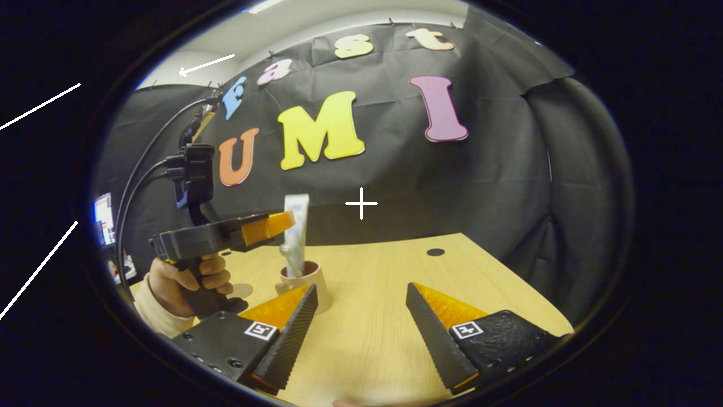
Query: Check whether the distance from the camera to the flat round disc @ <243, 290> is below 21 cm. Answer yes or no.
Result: No.
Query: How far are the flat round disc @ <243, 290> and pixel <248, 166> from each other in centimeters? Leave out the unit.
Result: 62.2
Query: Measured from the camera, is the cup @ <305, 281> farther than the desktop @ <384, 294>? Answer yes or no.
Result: No.
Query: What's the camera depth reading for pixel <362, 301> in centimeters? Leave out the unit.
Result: 31.3
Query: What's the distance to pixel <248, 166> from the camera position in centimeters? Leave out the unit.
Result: 69.6
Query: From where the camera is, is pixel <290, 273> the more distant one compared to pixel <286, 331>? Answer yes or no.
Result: Yes.
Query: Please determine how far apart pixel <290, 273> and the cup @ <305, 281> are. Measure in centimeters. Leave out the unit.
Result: 3.0
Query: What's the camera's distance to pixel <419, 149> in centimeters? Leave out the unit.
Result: 54.6
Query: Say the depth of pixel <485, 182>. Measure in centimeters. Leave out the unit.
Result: 52.3
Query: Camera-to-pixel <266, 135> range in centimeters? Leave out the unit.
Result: 67.0
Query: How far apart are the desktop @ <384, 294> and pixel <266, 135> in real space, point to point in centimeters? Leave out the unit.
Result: 81.9
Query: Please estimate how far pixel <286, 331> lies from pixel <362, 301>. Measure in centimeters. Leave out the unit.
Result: 28.1
